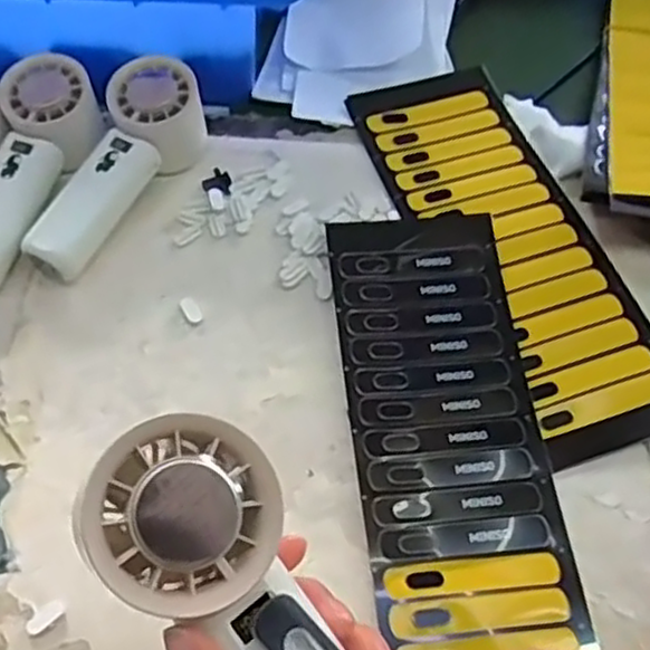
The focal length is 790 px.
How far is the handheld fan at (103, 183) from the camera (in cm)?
49.3
